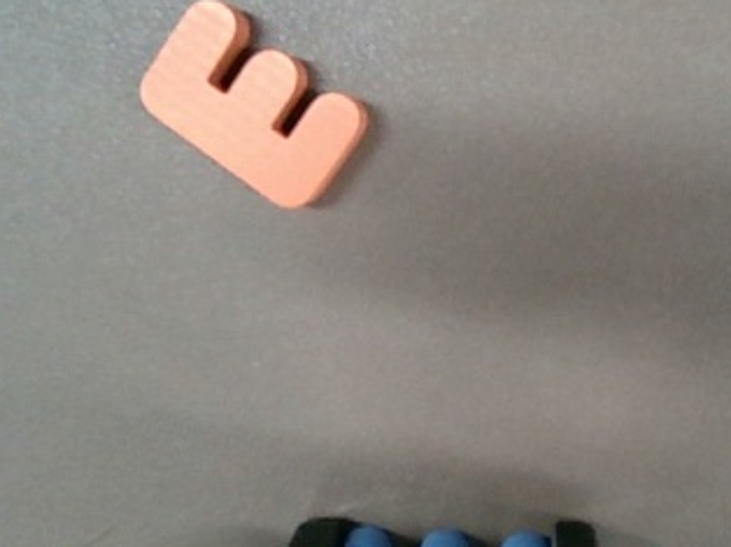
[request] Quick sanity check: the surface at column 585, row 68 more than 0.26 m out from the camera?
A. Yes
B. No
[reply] B
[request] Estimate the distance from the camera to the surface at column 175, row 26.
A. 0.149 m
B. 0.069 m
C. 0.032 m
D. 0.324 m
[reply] A
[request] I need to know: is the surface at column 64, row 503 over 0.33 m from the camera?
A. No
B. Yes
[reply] A
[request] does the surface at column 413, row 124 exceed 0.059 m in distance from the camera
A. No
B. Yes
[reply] B
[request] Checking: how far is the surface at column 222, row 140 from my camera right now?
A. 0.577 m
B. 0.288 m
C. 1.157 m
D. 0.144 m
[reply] D
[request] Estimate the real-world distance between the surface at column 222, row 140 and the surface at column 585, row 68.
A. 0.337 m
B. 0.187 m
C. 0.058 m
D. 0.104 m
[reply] C
